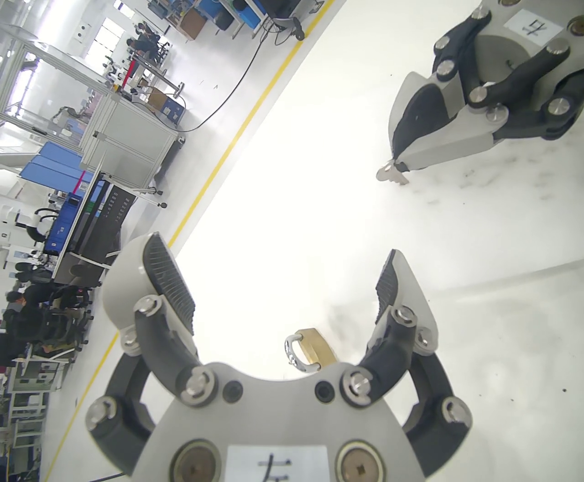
For this image, is the spot at pixel 494,153 less than 400 millimeters away from the camera?
=> Yes.
For this image, is the brass padlock seen at 314,349 less than 100 millimeters away from the camera?
=> No.
For this image, is the spot at pixel 280,126 less than 840 millimeters away from the camera?
=> Yes.
For this image, is the spot at pixel 85,321 less than 7000 millimeters away from the camera?
=> Yes.
For this image, is the spot at pixel 520,262 less than 80 millimeters away from the camera?
=> No.
For this image, is the spot at pixel 99,125 less than 1000 millimeters away from the camera?
=> No.
Compute the norm of the vector from the spot at pixel 280,126 to the brass padlock seen at 314,349. A rough figure will do.
=> 355 millimeters.
